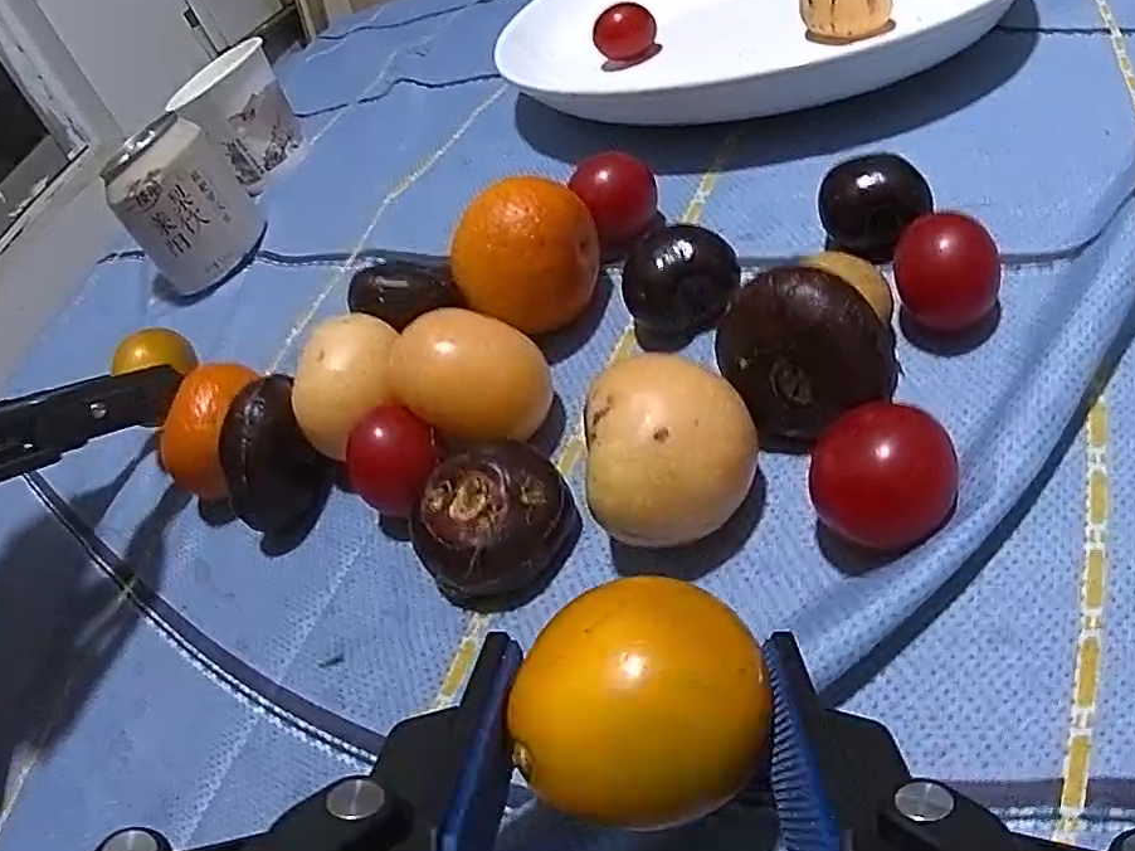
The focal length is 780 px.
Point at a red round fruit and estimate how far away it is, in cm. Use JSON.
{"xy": [886, 467], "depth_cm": 14.2}
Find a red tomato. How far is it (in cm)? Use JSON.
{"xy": [389, 450], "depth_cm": 19.1}
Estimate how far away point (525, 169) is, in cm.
31.1
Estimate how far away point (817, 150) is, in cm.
25.5
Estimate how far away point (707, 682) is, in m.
0.098
